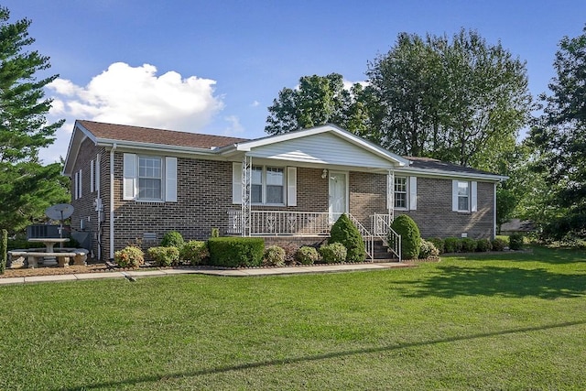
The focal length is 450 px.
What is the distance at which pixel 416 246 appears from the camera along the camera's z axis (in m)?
14.4

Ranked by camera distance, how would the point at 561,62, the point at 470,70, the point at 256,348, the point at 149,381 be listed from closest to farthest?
the point at 149,381 < the point at 256,348 < the point at 561,62 < the point at 470,70

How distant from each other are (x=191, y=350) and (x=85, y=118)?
13.6m

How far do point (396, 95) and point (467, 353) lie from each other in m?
30.3

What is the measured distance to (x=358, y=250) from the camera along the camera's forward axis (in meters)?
13.6

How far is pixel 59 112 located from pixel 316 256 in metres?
14.1

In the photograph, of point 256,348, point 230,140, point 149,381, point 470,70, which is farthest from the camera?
point 470,70

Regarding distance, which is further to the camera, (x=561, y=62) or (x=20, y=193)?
(x=561, y=62)

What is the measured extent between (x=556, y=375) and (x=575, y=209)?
68.6ft

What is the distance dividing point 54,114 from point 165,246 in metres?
11.3

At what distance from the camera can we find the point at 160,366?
14.5 feet

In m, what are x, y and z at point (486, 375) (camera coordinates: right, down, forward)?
(1.85, 1.72, 4.32)

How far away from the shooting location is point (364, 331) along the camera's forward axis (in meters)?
5.86

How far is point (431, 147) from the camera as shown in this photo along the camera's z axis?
35562mm

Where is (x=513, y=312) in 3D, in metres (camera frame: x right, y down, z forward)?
(3.48, 1.85, 7.16)

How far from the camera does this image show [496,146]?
33156 millimetres

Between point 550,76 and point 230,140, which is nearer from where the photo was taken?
point 230,140

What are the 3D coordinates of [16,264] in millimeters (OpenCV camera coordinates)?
(-7721, 1921, 12648)

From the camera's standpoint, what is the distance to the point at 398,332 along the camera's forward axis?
5.80 m

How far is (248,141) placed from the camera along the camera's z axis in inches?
524

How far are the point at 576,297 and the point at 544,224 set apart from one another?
1754cm

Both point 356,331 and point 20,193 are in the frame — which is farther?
point 20,193

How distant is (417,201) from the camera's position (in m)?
18.9
